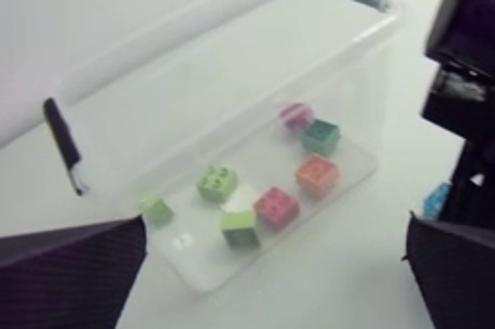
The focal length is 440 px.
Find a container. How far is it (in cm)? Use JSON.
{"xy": [260, 64], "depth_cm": 48.1}
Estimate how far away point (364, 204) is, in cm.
41.2
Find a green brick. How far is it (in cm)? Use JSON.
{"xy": [218, 183], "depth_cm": 30.6}
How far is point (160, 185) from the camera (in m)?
0.25
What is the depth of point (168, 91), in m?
0.43
